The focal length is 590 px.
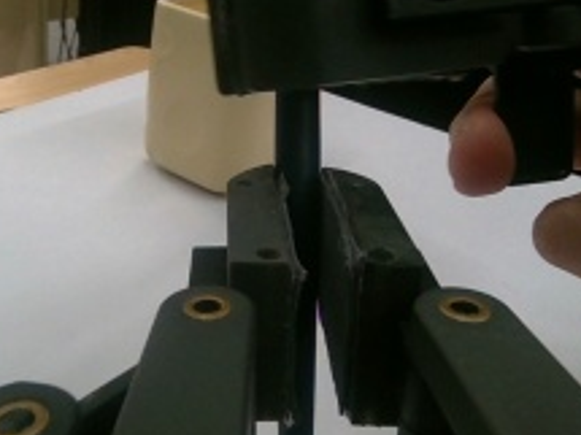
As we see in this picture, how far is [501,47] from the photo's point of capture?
0.310 ft

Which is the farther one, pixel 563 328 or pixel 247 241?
pixel 563 328

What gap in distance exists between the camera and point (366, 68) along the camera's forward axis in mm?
76

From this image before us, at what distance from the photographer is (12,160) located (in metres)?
0.365

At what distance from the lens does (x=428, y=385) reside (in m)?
0.070

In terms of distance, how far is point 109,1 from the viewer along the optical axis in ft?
4.342

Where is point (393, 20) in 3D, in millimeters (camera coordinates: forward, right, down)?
(73, 12, -24)

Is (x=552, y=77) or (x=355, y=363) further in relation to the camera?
(x=552, y=77)

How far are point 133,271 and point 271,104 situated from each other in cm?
12.9

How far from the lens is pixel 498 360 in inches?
2.58

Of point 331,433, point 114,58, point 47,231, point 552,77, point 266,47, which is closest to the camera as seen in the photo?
point 266,47

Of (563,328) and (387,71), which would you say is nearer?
(387,71)

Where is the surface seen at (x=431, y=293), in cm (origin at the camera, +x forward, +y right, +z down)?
(7.8, 1.8, 1.0)

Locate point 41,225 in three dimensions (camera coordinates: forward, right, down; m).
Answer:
(0.316, -0.138, 0.005)

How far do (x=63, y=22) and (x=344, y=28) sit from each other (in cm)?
194.5

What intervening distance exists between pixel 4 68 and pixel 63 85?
166.9 centimetres

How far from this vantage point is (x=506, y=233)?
16.18 inches

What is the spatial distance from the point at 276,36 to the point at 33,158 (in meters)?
0.345

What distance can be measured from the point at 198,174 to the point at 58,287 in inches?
4.89

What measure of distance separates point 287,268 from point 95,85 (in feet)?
1.702

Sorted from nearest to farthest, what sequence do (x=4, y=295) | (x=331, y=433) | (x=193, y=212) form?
(x=331, y=433) < (x=4, y=295) < (x=193, y=212)

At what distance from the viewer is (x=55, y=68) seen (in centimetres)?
56.3

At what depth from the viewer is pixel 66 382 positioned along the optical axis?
0.231 m
